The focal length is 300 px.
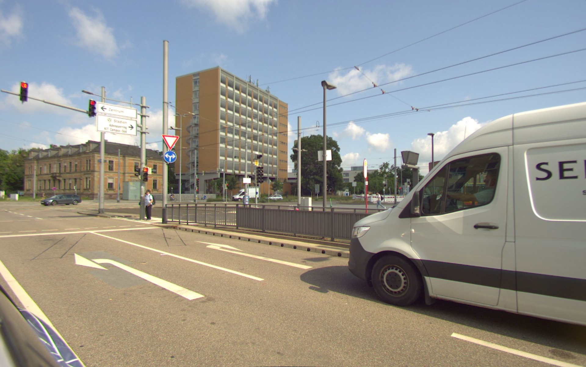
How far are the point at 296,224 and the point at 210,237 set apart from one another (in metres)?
3.59

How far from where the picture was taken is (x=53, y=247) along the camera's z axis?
8.47 m

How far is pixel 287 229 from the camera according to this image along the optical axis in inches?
386

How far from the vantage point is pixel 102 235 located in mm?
10957

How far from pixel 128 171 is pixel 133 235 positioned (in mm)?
72600

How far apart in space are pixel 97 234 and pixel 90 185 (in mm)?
70966

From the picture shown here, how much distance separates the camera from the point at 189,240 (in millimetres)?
10283

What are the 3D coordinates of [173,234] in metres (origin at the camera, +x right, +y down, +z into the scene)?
(-4.53, 1.98, 11.98)

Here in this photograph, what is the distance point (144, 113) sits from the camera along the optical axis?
52.3 ft

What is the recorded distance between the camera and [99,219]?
18.5 m

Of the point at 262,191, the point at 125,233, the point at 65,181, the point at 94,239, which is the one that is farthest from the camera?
the point at 65,181

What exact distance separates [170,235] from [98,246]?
2983 millimetres

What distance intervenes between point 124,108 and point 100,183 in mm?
65034

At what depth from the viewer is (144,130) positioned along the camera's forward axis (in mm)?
15890

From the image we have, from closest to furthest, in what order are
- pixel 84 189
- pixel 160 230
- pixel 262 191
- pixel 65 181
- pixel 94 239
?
pixel 94 239 → pixel 160 230 → pixel 262 191 → pixel 84 189 → pixel 65 181

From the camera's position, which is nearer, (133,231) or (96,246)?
(96,246)

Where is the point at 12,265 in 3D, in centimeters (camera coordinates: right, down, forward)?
(-559, 162, 616)

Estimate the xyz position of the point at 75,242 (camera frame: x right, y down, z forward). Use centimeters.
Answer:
(-658, 179, 943)

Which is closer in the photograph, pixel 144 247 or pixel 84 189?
pixel 144 247

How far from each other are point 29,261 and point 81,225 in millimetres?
8991

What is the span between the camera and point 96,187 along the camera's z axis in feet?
227

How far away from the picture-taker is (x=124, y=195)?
7493 centimetres

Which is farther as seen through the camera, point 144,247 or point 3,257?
point 144,247
